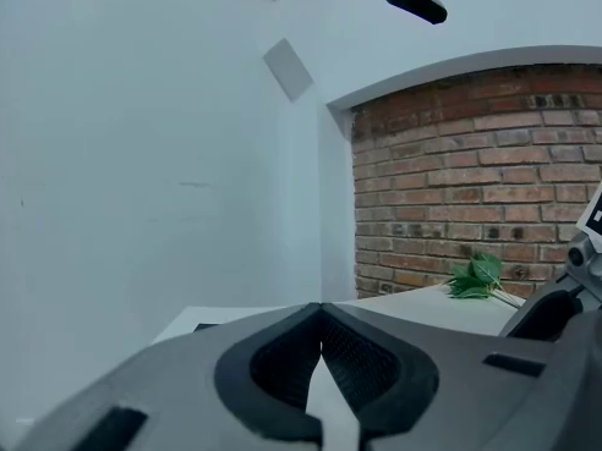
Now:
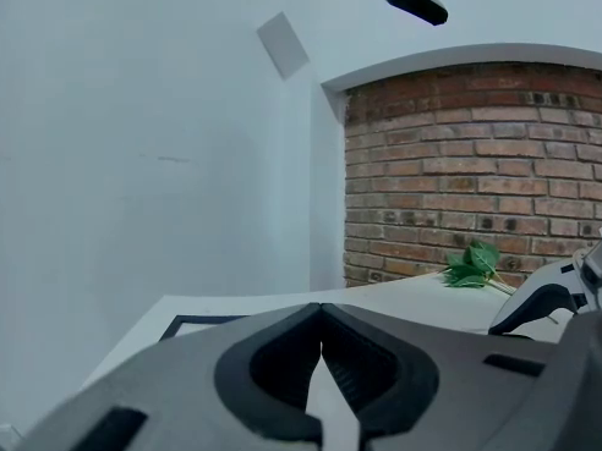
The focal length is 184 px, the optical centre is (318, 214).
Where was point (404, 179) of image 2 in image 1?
[410, 192]
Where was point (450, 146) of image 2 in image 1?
[454, 157]
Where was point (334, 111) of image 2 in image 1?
[341, 129]
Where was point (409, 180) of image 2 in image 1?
[415, 193]
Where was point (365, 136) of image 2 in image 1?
[371, 151]
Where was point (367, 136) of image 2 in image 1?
[373, 151]
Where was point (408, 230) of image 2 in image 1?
[415, 242]
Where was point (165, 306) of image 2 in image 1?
[186, 316]
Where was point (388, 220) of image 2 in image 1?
[396, 233]
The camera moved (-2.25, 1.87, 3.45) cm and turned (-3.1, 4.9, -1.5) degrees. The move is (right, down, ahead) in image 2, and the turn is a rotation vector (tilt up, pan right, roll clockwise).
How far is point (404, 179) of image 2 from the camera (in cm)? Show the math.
Match in image 1: (410, 192)
Lens distortion: too large to triangulate
Depth by eye: about 60.3 cm
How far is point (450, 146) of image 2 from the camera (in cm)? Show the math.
Match in image 1: (454, 157)
Lens distortion: too large to triangulate
Depth by eye: about 50.4 cm
